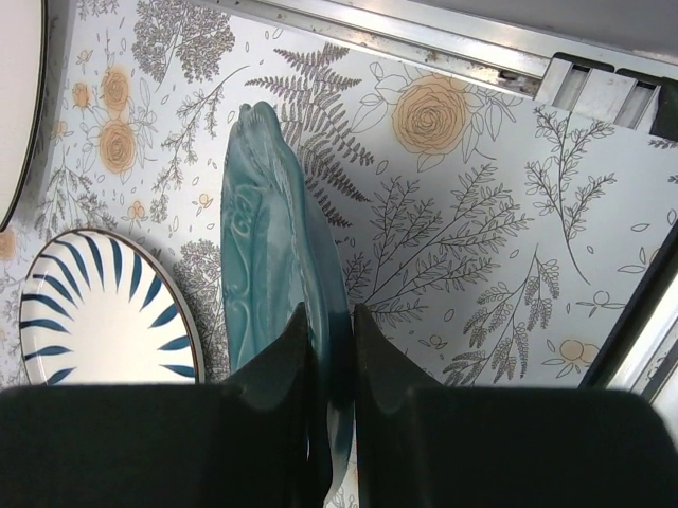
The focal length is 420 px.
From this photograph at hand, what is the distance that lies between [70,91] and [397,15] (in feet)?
0.87

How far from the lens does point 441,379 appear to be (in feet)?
0.77

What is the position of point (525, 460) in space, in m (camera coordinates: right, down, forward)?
(0.014, 0.015, 0.031)

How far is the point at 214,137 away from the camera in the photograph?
275mm

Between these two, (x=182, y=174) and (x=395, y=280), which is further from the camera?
(x=182, y=174)

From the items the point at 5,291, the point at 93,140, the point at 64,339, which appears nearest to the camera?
the point at 93,140

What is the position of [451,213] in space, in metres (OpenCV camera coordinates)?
(0.059, -0.024, 0.220)

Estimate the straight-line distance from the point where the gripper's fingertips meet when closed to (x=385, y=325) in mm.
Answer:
100

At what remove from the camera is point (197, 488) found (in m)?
0.03

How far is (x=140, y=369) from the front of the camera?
0.32 m

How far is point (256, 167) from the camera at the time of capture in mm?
193

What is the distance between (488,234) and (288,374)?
16.0 centimetres

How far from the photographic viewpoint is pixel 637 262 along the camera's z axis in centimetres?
18.9

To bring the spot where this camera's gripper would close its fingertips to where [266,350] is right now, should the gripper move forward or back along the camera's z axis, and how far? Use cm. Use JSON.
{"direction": "back", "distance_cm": 5.1}

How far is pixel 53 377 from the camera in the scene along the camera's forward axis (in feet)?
1.20

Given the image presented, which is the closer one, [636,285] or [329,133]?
[636,285]

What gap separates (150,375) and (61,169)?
0.612 ft

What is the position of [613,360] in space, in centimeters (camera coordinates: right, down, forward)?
(13.2, 4.9, 19.8)

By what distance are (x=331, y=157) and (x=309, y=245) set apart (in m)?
0.13

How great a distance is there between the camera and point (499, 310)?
216 mm

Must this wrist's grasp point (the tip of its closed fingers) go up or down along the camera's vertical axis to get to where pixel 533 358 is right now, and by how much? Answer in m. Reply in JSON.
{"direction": "down", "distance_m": 0.032}

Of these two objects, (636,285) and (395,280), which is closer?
(636,285)

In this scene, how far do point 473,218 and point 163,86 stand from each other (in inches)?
8.97

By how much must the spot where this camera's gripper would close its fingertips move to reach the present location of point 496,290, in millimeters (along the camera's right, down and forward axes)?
(83, -3, 66)

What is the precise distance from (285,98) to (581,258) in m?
0.18

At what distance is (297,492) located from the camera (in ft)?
0.26

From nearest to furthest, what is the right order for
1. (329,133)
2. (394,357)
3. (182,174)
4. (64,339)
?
(394,357) → (329,133) → (182,174) → (64,339)
